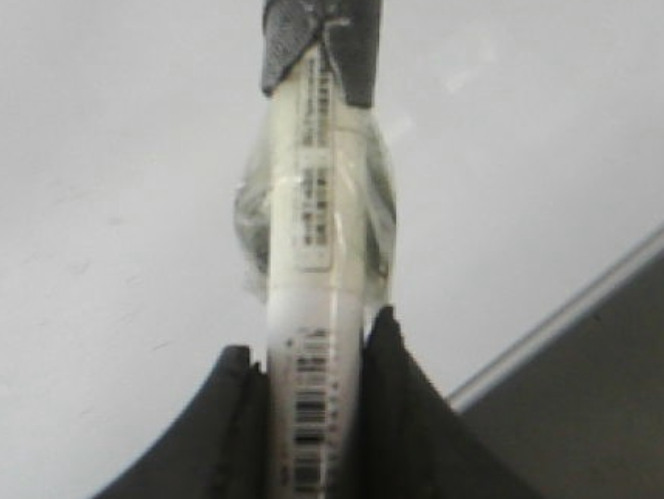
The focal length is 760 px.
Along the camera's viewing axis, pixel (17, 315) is 31 centimetres out.
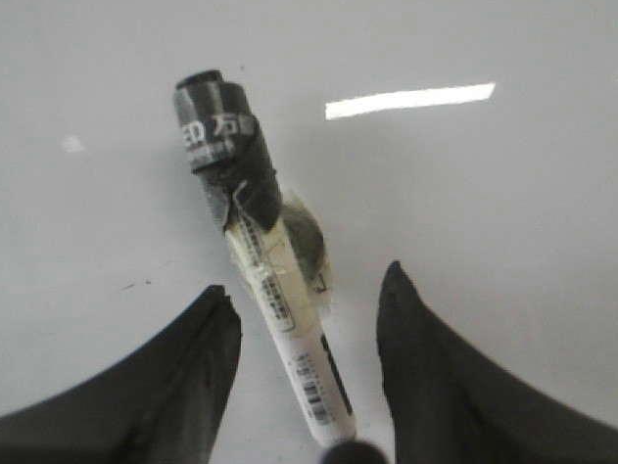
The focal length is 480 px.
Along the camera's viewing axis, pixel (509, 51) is 15 centimetres out.
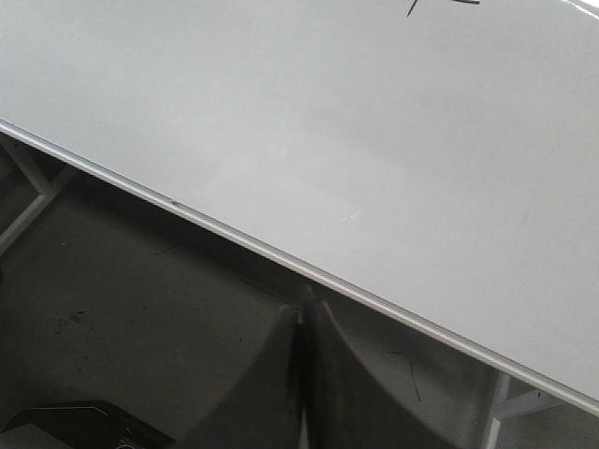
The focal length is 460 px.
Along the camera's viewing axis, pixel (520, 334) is 46 centimetres out.
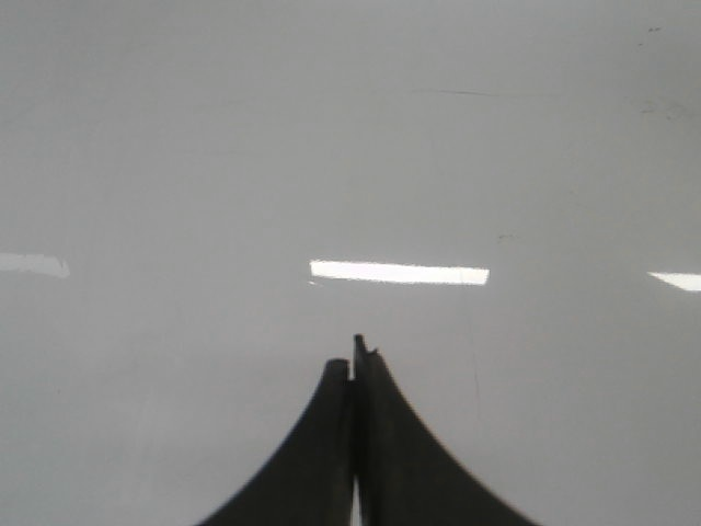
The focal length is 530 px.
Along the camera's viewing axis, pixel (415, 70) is 37 centimetres out.
